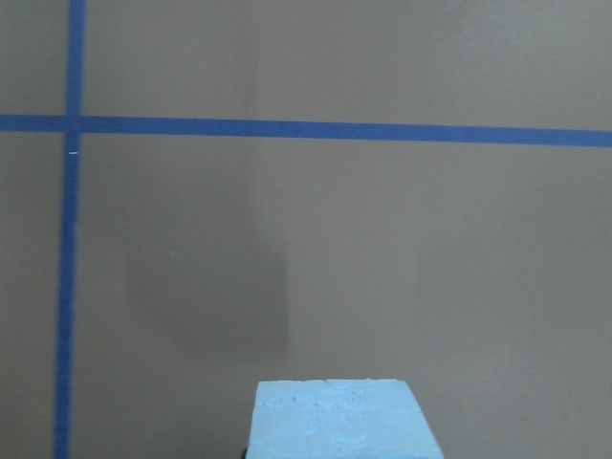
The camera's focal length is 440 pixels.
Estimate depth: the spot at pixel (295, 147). 27.2 cm
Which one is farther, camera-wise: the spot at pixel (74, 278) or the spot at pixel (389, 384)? the spot at pixel (74, 278)
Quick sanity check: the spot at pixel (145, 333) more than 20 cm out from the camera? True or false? true
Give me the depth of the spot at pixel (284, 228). 27.3 cm
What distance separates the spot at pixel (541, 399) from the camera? 27.9 cm
